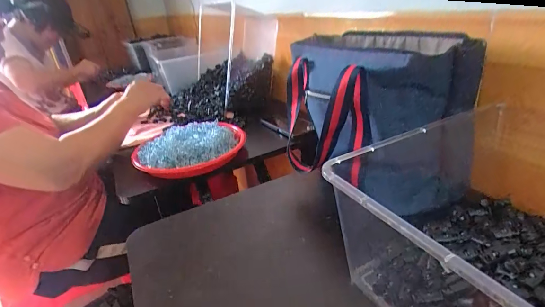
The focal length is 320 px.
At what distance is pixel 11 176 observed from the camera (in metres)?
0.629

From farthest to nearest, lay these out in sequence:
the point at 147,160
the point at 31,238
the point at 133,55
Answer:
1. the point at 133,55
2. the point at 31,238
3. the point at 147,160

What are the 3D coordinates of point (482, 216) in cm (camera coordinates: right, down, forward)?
(26.9, 8.1, 41.0)

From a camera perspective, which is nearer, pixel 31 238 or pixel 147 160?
pixel 147 160

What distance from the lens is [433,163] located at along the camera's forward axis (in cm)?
43.9

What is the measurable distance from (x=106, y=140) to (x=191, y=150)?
0.292m

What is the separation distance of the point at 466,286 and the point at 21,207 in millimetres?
887

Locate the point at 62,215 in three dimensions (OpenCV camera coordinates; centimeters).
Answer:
(-51.8, 15.3, 78.9)

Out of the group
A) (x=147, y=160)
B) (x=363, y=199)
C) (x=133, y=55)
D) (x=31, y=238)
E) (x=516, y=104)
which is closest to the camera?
(x=363, y=199)

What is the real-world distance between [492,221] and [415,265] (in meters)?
0.119

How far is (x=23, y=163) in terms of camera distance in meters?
0.627

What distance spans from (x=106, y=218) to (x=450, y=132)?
0.836 m

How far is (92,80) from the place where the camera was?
1.764m

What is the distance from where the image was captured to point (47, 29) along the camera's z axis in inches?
56.98

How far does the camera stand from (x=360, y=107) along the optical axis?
1.479 feet

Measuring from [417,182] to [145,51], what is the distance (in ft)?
5.093

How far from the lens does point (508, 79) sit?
386 millimetres

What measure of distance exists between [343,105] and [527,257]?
0.864 feet

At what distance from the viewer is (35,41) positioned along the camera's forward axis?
150.9 cm

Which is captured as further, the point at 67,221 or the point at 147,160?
the point at 67,221

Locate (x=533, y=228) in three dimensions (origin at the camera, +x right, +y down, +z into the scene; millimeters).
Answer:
(304, 87, 372)

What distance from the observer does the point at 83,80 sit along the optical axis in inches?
71.31

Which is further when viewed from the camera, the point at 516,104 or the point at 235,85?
the point at 235,85
